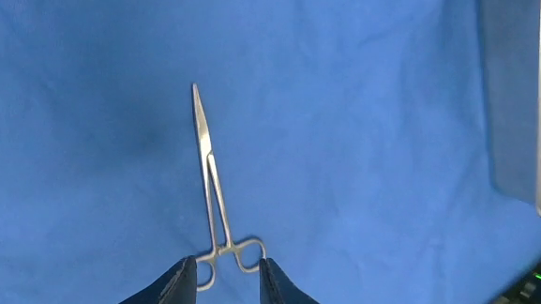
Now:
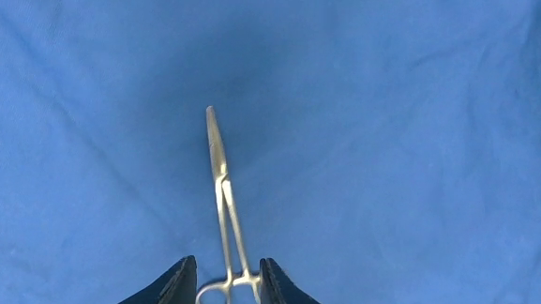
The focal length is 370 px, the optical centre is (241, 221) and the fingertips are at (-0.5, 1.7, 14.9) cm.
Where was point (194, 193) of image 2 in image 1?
[180, 169]
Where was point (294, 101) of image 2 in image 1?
[259, 78]
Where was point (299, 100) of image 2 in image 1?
[263, 78]
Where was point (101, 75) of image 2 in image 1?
[83, 49]
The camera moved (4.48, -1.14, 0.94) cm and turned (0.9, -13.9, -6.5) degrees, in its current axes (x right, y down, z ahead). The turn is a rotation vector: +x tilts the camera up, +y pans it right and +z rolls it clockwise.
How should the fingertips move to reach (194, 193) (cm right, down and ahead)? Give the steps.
In image 1: (180, 169)
Lens distortion: small
Without the rotation = (180, 169) rotated by (-0.9, 13.9, 6.5) degrees = (276, 174)
Disparity in x = 276 - 194 = 82 px
Pixels from centre = 276 - 241 = 35 px
Depth = (focal length * move right - pixels from centre * move ahead) / disparity = (370 * 4.48 - 35 * 0.94) / 82 = (1657.6 - 32.9) / 82 = 1624.7 / 82 = 19.8 cm
Right of the camera = (x - centre x) * depth / focal length = (194 - 241) * 19.8 / 370 = -2.5 cm
Down from the camera = (y - centre y) * depth / focal length = (193 - 221) * 19.8 / 370 = -1.5 cm
Offset = (right, down, depth) - fingertips = (-2.5, -1.5, 19.8) - (-0.5, 1.7, 14.9) = (-2.0, -3.2, 4.9) cm
Between the fingers? no
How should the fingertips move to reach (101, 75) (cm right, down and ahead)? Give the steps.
In image 1: (83, 49)
Lens distortion: small
Without the rotation = (83, 49) rotated by (-0.9, 13.9, 6.5) degrees = (200, 56)
Disparity in x = 200 - 101 = 99 px
Pixels from centre = 200 - 241 = -41 px
Depth = (focal length * move right - pixels from centre * move ahead) / disparity = (370 * 4.48 - (-41) * 0.94) / 99 = (1657.6 - (-38.54)) / 99 = 1696.14 / 99 = 17.1 cm
Right of the camera = (x - centre x) * depth / focal length = (101 - 241) * 17.1 / 370 = -6.5 cm
Down from the camera = (y - centre y) * depth / focal length = (75 - 221) * 17.1 / 370 = -6.7 cm
Offset = (right, down, depth) - fingertips = (-6.5, -6.7, 17.1) - (-0.5, 1.7, 14.9) = (-6.0, -8.4, 2.2) cm
Between the fingers? no
